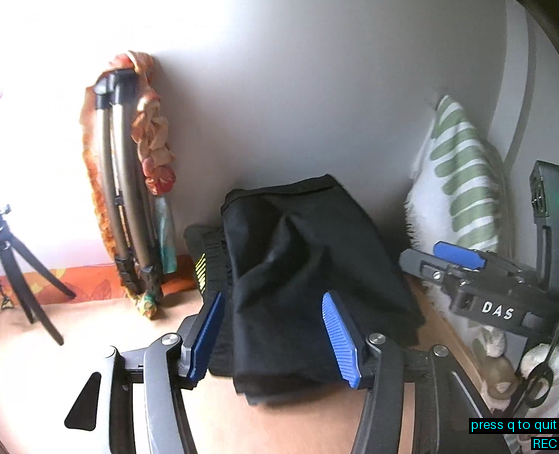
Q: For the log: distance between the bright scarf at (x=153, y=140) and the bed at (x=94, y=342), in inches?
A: about 9.9in
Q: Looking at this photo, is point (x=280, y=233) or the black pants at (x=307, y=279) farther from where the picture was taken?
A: point (x=280, y=233)
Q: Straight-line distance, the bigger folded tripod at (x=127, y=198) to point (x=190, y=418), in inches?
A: about 9.3in
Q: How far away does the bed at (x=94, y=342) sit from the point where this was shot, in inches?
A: about 7.1in
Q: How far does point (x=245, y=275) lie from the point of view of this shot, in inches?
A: about 7.7in
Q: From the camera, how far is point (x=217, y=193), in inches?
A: about 12.0in
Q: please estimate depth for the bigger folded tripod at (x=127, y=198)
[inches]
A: about 7.3in
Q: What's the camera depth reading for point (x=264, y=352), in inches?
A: about 5.8in
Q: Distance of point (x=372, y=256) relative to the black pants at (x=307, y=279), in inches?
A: about 3.4in
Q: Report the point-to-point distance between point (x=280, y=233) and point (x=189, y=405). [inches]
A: about 8.6in
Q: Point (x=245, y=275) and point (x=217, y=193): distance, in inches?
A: about 6.0in
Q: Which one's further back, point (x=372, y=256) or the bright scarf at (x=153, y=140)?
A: point (x=372, y=256)
